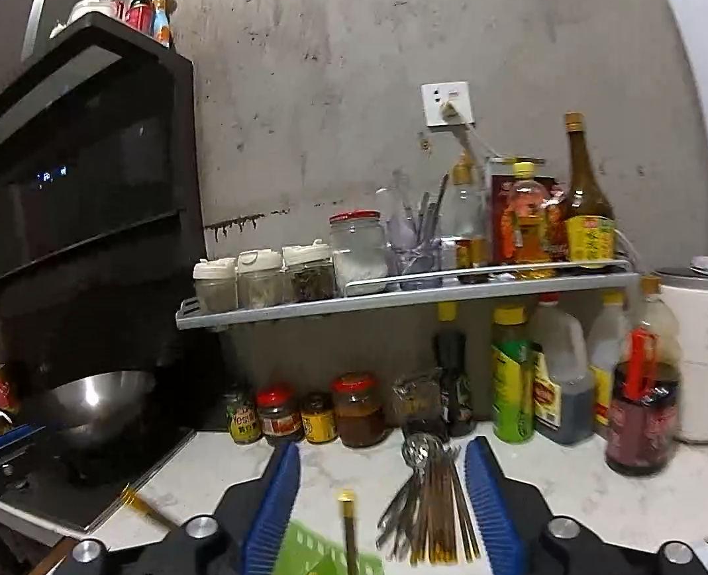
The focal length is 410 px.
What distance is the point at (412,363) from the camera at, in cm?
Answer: 75.1
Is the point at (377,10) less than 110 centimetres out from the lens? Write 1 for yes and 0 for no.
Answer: 1
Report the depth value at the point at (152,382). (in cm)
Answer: 79.1
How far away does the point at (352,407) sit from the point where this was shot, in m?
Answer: 0.712
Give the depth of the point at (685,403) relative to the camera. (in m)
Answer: 0.478
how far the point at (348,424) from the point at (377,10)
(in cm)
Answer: 82.1
